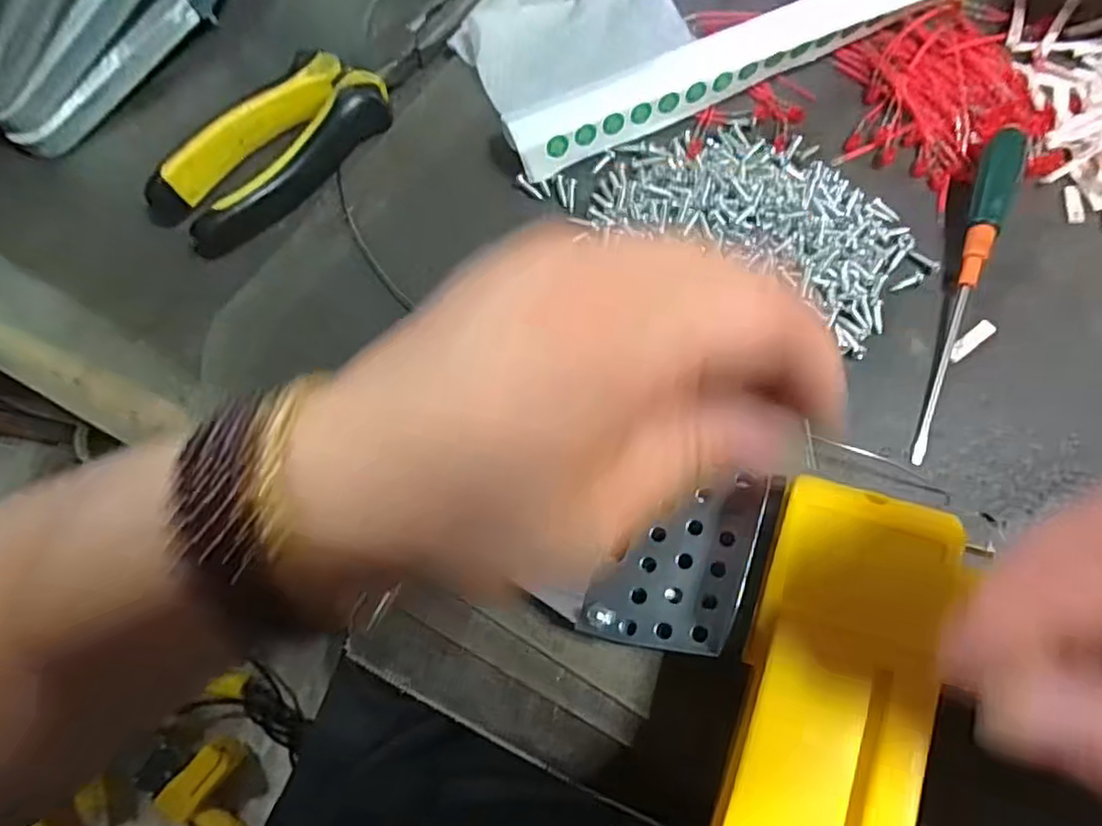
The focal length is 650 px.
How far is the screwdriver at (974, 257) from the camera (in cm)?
25.5
